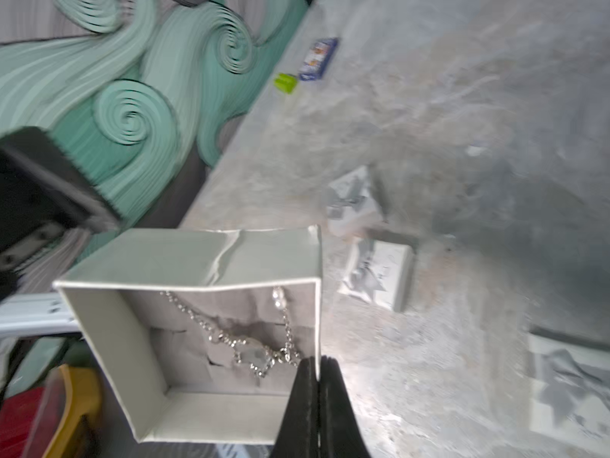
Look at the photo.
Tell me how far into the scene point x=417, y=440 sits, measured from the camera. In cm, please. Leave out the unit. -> 26.0
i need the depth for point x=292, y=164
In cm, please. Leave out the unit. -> 50.4
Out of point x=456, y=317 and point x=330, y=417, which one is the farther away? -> point x=456, y=317
